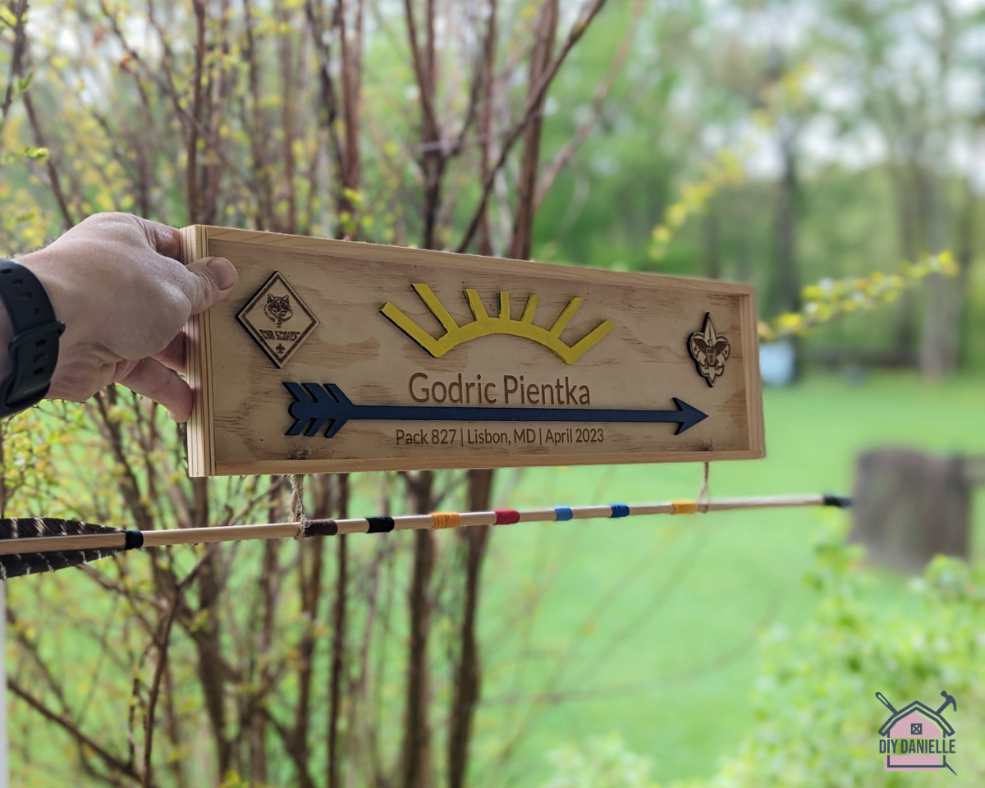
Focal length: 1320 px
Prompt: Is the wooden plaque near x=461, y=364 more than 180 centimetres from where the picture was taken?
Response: no

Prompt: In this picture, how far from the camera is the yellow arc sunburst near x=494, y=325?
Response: 90.9 centimetres

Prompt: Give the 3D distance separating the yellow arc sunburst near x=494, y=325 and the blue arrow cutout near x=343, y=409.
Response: 12.9 centimetres

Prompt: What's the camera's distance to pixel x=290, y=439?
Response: 83.2 centimetres

